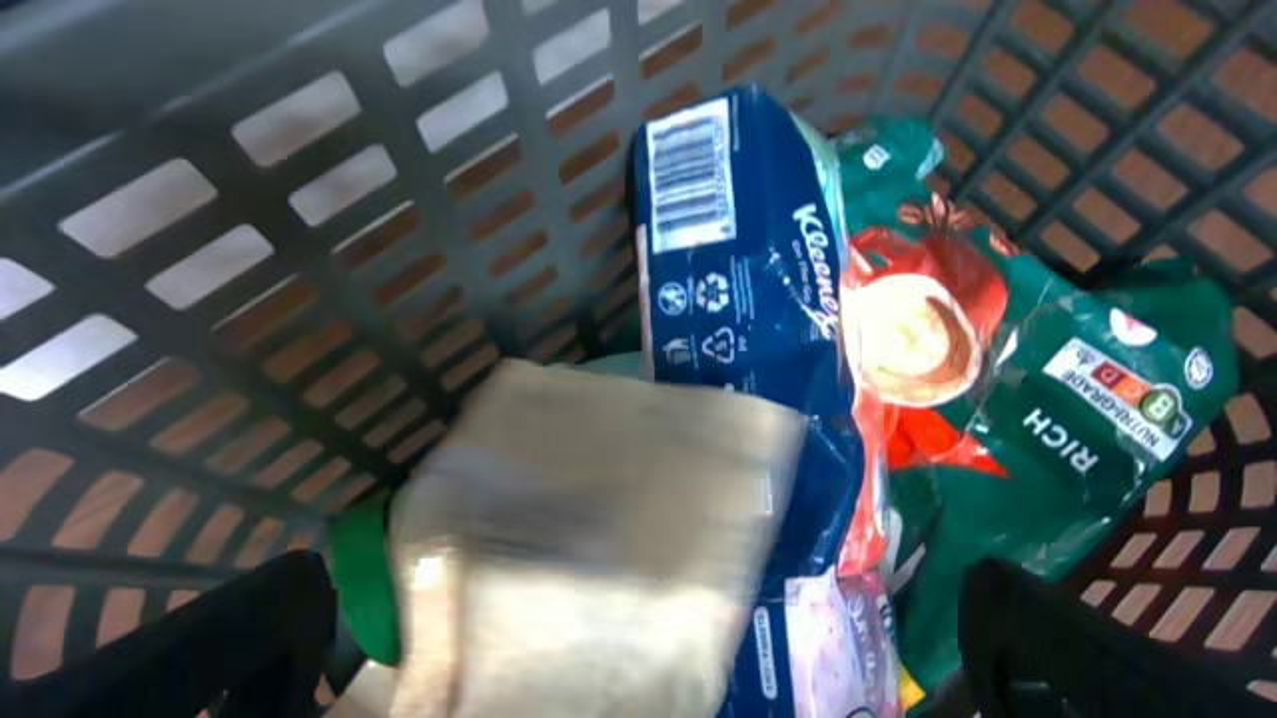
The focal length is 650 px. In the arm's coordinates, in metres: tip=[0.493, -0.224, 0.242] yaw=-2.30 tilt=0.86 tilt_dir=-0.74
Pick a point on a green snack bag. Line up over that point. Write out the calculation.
Green snack bag: pixel (1052, 385)
Spot straight below the gripper: (634, 609)
Offset right in the picture ≈ 0.136 m
Offset up in the picture ≈ 0.071 m
Picture right, in the arm's axes = (cos(yaw), sin(yaw)) = (cos(-2.30), sin(-2.30)) = (-0.666, -0.746)
Picture up, in the arm's axes = (-sin(yaw), cos(yaw)) = (0.746, -0.666)
Move = offset right · picture right + offset up · picture up = 0.136 · (-0.666, -0.746) + 0.071 · (0.746, -0.666) = (-0.038, -0.149) m
New position = tip + move = (0.493, -0.224) + (-0.038, -0.149) = (0.455, -0.373) m
Distance to move = √((-0.038)² + (-0.149)²) = 0.154 m
Lined up before moving (within 0.02 m)? 0.154 ≥ 0.02, so no
